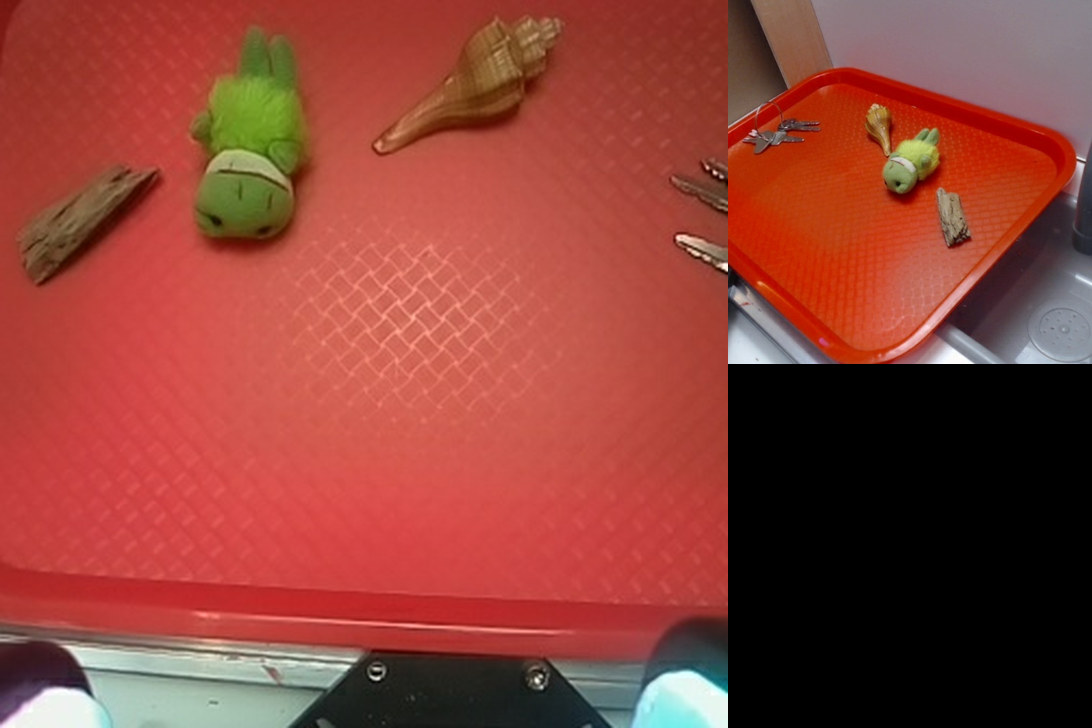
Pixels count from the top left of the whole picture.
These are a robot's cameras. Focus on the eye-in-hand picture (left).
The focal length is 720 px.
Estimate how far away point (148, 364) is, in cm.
29.2
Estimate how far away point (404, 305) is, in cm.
28.9
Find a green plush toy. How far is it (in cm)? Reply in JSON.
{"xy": [248, 161], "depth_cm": 27.0}
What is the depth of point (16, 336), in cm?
29.8
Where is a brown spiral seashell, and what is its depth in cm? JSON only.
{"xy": [472, 84], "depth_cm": 27.7}
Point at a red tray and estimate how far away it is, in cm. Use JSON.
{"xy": [402, 524], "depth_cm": 28.1}
